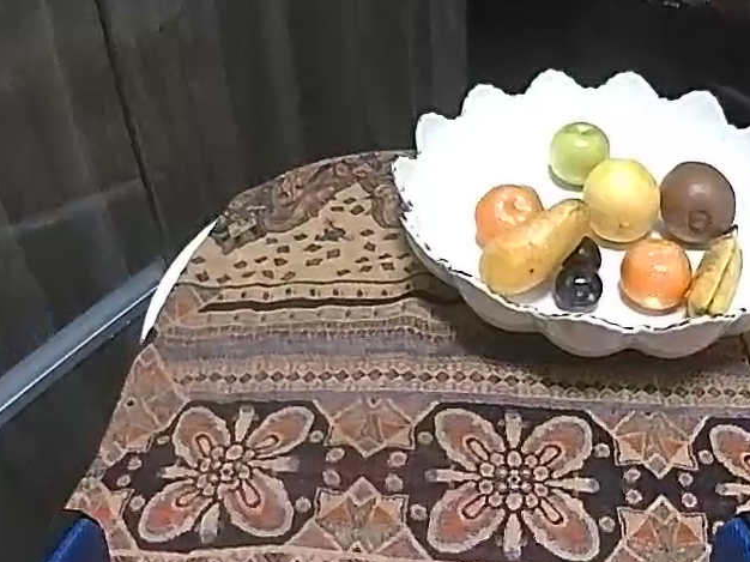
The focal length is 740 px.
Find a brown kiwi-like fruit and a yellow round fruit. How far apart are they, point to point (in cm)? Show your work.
Brown kiwi-like fruit: pixel (694, 198), depth ≈ 46.4 cm
Yellow round fruit: pixel (621, 192), depth ≈ 46.8 cm
Difference in the image plane ≈ 5.1 cm
Depth difference = 46.8 - 46.4 = 0.4 cm
Total distance = sqrt(difference in the image plane^2 + depth difference^2) = sqrt(5.1^2 + 0.4^2) = 5.1 cm
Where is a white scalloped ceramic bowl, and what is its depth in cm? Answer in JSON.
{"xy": [501, 132], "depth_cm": 54.7}
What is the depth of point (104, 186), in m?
0.528
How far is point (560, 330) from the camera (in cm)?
37.7
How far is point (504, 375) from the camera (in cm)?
42.5
